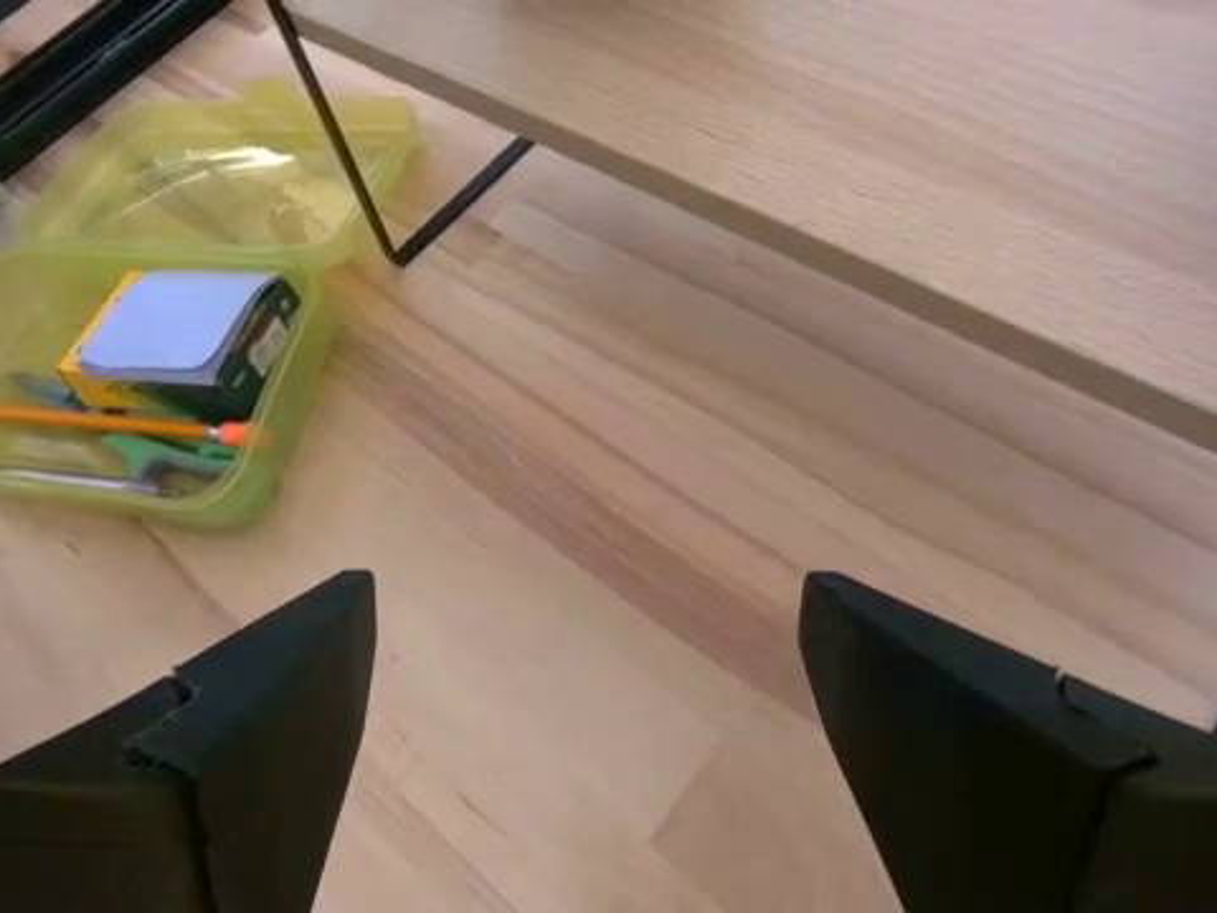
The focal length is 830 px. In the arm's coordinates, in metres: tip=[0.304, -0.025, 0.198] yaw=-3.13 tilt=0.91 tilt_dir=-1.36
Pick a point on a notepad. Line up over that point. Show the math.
Notepad: at (183, 323)
Spot straight below the gripper: (692, 812)
Gap right in the picture ≈ -0.214 m
Gap up in the picture ≈ 0.212 m
Picture right, in the arm's axes = (cos(yaw), sin(yaw)) = (cos(-3.13), sin(-3.13)) = (-1.000, -0.012)
Picture up, in the arm's axes = (-sin(yaw), cos(yaw)) = (0.012, -1.000)
Move = gap right × picture right + gap up × picture up = -0.214 × (-1.000, -0.012) + 0.212 × (0.012, -1.000) = (0.217, -0.209) m
New position = tip + move = (0.304, -0.025) + (0.217, -0.209) = (0.521, -0.234) m
Length of the move = √(0.217² + (-0.209)²) = 0.301 m
Lined up before moving (within 0.02 m)? 0.301 ≥ 0.02, so no
